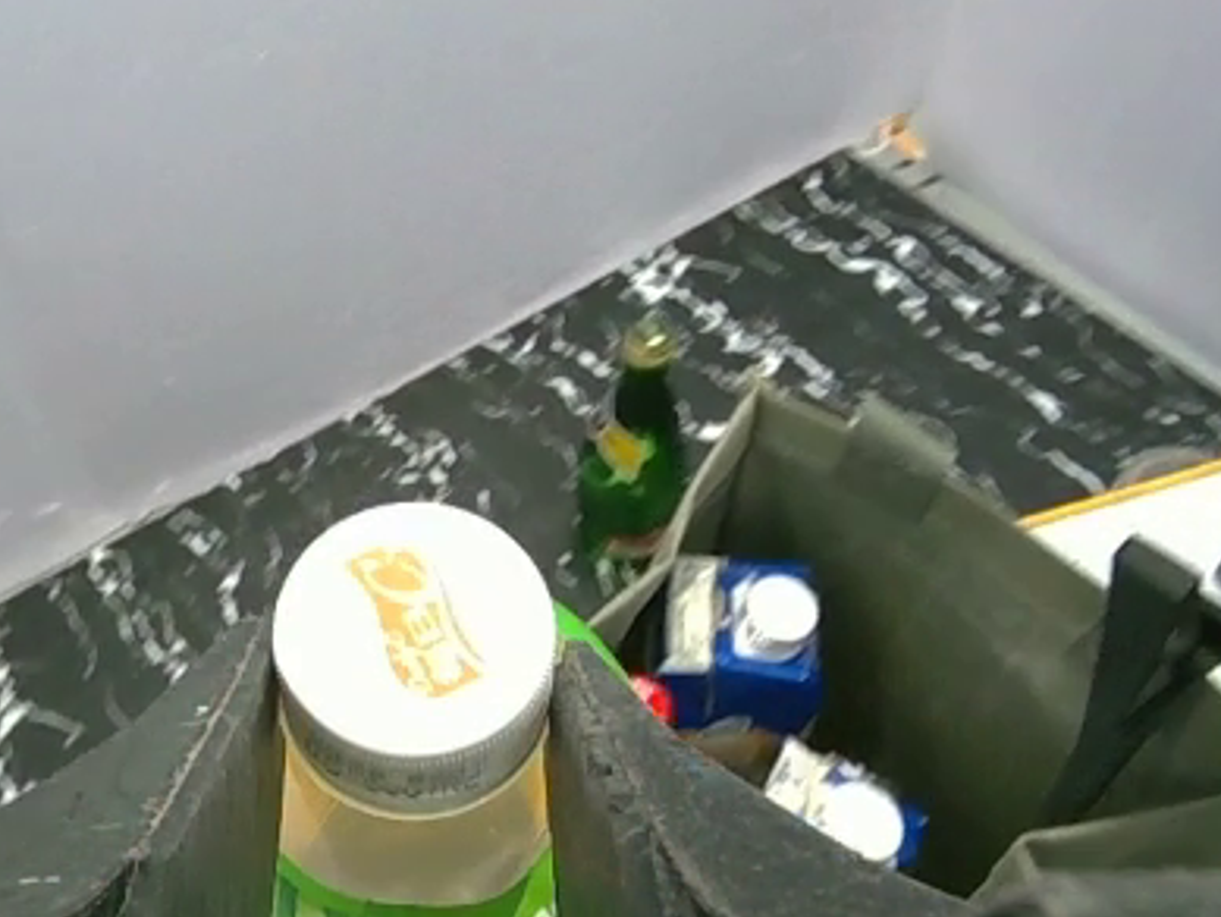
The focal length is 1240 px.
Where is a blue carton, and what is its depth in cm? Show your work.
Position in the image: (742, 654)
Opposite edges: (662, 640), (819, 649)
Span in pixels = √((819 − 662)² + (649 − 640)²) = 157 px
Physical span ≈ 6.5 cm
Depth = focal length × physical span ÷ span in pixels = 1240 × 6.5 ÷ 157 = 51.3 cm
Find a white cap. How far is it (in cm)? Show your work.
Position in the image: (412, 632)
Opposite edges: (415, 504), (415, 811)
Span in pixels = 811 − 504 = 307 px
Physical span ≈ 3.3 cm
Depth = focal length × physical span ÷ span in pixels = 1240 × 3.3 ÷ 307 = 13.3 cm
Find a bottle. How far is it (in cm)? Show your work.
Position in the image: (629, 466)
Opposite edges: (588, 438), (679, 438)
Span in pixels = 679 − 588 = 91 px
Physical span ≈ 5.3 cm
Depth = focal length × physical span ÷ span in pixels = 1240 × 5.3 ÷ 91 = 72.2 cm
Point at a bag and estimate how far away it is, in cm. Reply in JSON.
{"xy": [958, 629], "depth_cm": 50.6}
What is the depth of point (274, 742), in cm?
13.1
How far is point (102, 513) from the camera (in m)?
0.841
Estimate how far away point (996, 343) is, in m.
0.922
